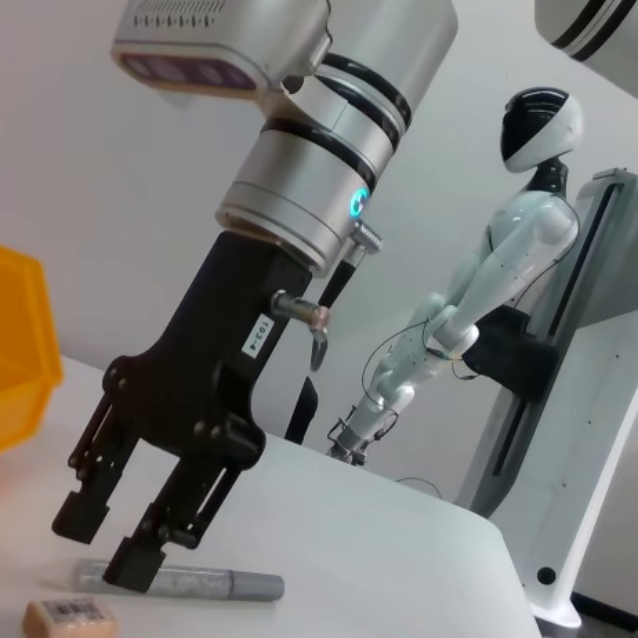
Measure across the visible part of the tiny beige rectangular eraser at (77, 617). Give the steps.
True size ≈ 3.6 cm
Endpoints: (24, 617), (112, 617)
Apparent size = 112 - 24 = 88 px
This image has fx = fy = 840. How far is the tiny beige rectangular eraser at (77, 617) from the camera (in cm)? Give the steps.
Depth = focal length * true size / apparent size = 840 * 3.6 / 88 = 34.4 cm
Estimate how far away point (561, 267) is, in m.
1.991
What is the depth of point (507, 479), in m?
2.019
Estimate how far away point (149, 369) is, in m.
0.360
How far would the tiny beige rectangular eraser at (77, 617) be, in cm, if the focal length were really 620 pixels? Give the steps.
Depth = focal length * true size / apparent size = 620 * 3.6 / 88 = 25.4 cm
